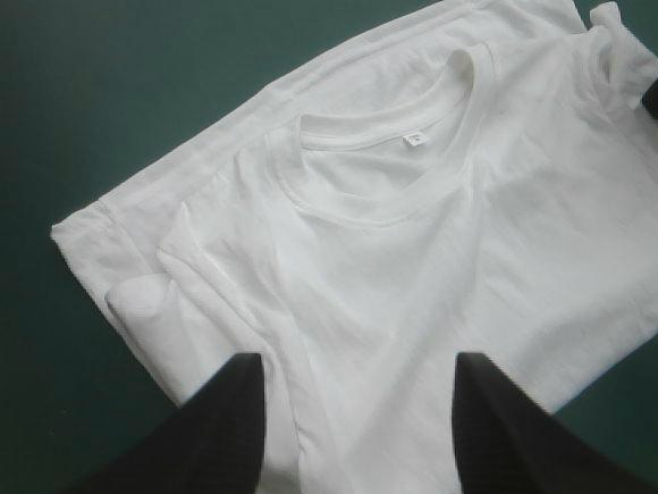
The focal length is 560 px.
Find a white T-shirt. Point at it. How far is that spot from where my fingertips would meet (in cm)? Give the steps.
Where the fingertips would meet: pixel (365, 392), depth ≈ 12.0 cm
White T-shirt: pixel (500, 215), depth ≈ 41.5 cm
Forward = object depth - fingertip depth = 41.5 - 12.0 = 29.5 cm
Right of the fingertips ≈ 10.4 cm
Down from the fingertips ≈ -5.3 cm
Total distance = √(forward² + right² + down²) = √(29.5² + 10.4² + (-5.3)²) = 31.7 cm
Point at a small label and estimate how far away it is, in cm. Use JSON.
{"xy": [414, 139], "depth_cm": 42.3}
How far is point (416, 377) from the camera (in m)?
0.366
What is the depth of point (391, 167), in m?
0.414
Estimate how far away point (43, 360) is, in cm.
34.1
